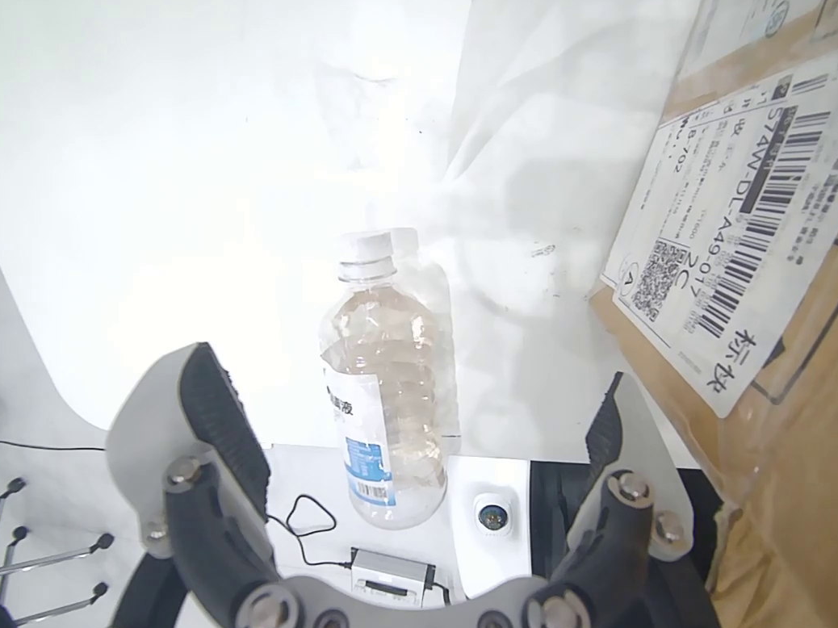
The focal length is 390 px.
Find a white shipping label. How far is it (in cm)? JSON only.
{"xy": [356, 402], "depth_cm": 20.7}
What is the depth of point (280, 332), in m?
0.275
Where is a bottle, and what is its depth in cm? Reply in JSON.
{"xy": [360, 354], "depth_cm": 20.4}
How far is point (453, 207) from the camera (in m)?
0.218
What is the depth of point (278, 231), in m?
0.244
